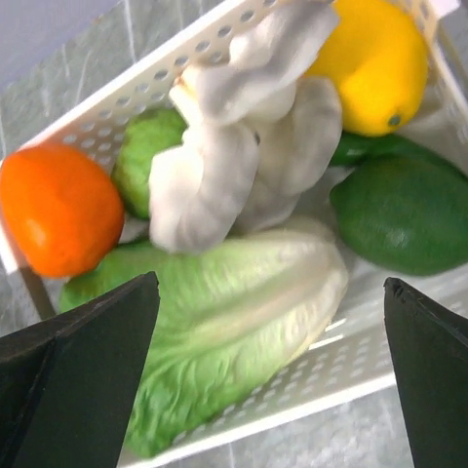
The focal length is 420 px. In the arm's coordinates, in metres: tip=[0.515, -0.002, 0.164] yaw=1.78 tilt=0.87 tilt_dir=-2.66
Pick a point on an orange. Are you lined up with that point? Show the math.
Orange: at (62, 210)
Where the gripper would land if it went straight down: (325, 259)
Gap right in the picture ≈ -0.129 m
Gap up in the picture ≈ 0.027 m
Picture right, in the arm's axes = (cos(yaw), sin(yaw)) = (cos(1.78), sin(1.78)) = (-0.208, 0.978)
Picture up, in the arm's axes = (-sin(yaw), cos(yaw)) = (-0.978, -0.208)
Move = gap right * picture right + gap up * picture up = -0.129 * (-0.208, 0.978) + 0.027 * (-0.978, -0.208) = (0.000, -0.132) m
Target = tip + move = (0.515, -0.002) + (0.000, -0.132) = (0.515, -0.134) m
Distance to move = sqrt(0.000^2 + (-0.132)^2) = 0.132 m
Lined up (within 0.02 m)? 0.132 >= 0.02, so no
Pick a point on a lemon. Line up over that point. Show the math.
Lemon: at (372, 53)
Where the gripper would land if it went straight down: (325, 259)
Gap right in the picture ≈ 0.027 m
Gap up in the picture ≈ 0.106 m
Picture right, in the arm's axes = (cos(yaw), sin(yaw)) = (cos(1.78), sin(1.78)) = (-0.208, 0.978)
Picture up, in the arm's axes = (-sin(yaw), cos(yaw)) = (-0.978, -0.208)
Move = gap right * picture right + gap up * picture up = 0.027 * (-0.208, 0.978) + 0.106 * (-0.978, -0.208) = (-0.109, 0.004) m
Target = tip + move = (0.515, -0.002) + (-0.109, 0.004) = (0.406, 0.002) m
Distance to move = sqrt((-0.109)^2 + 0.004^2) = 0.109 m
Lined up already (within 0.02 m)? 0.109 >= 0.02, so no
